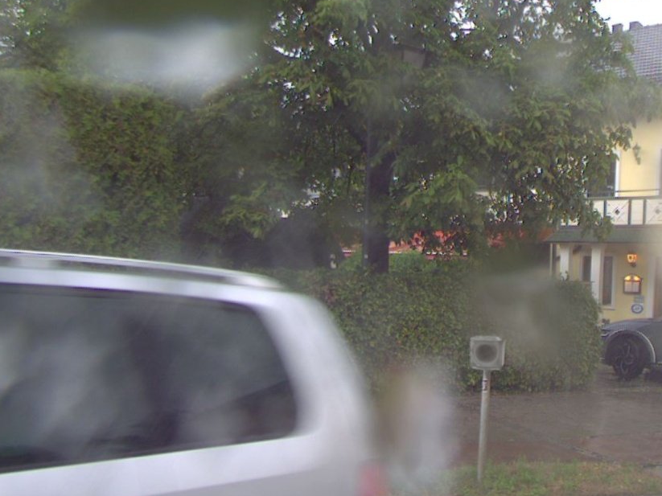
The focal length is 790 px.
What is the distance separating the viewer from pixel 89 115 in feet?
27.1

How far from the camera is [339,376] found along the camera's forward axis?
257 centimetres

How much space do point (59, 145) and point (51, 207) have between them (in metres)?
0.59

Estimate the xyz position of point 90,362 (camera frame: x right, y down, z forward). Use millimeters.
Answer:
(-662, 312, 2289)

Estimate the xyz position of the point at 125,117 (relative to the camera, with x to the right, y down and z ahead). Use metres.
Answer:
(-2.04, -1.25, 8.46)

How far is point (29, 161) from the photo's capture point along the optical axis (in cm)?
809

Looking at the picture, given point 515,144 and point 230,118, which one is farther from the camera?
point 230,118

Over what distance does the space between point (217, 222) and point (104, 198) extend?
4.99 feet

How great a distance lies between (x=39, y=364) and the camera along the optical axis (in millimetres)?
2275

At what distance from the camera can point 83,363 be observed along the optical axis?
232cm

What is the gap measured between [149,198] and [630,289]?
1685 centimetres

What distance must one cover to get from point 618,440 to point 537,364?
3389 mm

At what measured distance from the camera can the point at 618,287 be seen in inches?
867

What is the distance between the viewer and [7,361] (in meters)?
2.39

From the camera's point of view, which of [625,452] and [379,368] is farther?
[625,452]

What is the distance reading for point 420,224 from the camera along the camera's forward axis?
35.9 feet

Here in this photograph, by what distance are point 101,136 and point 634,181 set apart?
17291 millimetres

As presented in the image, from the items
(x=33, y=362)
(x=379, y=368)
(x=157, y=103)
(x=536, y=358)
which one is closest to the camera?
(x=33, y=362)

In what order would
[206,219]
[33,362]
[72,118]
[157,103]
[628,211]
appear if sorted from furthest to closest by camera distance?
[628,211], [206,219], [157,103], [72,118], [33,362]

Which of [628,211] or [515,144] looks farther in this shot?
[628,211]

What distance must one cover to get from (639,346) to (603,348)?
0.68 metres

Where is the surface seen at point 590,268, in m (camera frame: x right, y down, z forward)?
(7.21, 0.52, 21.34)

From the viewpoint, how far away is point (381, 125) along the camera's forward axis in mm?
9817
